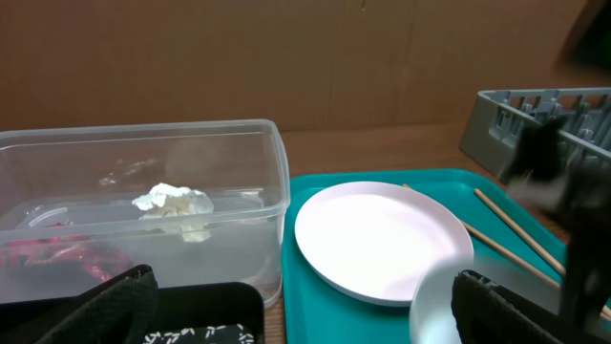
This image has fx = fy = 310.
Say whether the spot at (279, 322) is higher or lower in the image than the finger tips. Lower
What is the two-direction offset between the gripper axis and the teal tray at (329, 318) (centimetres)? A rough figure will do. Right by 2 centimetres and down by 16 centimetres
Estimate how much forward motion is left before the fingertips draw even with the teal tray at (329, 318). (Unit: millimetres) 113 millimetres
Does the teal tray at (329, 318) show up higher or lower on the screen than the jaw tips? Lower
